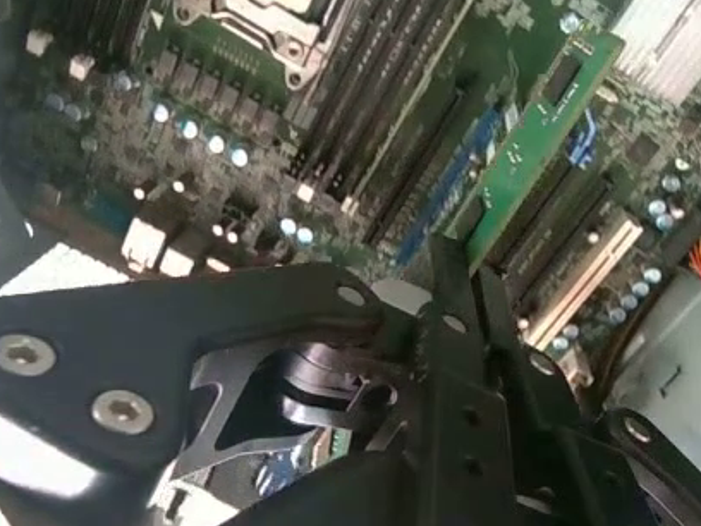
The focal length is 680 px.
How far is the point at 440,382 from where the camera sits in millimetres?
97

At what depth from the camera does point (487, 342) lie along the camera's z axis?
133mm

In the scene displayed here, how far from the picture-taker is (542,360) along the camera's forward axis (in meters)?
0.13

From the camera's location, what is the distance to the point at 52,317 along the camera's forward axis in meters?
0.08

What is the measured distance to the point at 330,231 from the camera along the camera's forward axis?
35.5 centimetres

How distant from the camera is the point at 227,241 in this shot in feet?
1.20

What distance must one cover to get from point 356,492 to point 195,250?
0.29 meters

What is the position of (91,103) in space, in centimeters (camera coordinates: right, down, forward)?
(-12.4, -7.6, 34.6)

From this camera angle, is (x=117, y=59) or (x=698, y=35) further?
(x=117, y=59)

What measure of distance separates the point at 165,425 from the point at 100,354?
0.01 m

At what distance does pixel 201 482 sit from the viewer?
0.813 ft

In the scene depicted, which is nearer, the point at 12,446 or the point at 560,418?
the point at 12,446

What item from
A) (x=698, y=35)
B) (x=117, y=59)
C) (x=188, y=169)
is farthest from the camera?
(x=188, y=169)

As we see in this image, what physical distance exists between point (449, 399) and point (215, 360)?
33mm

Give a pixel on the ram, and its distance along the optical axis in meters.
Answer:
(545,133), 0.158 meters

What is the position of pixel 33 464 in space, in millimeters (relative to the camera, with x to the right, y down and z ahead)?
(-32, 21, 71)

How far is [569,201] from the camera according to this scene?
0.33 meters

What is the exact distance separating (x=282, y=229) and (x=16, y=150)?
14.2 cm
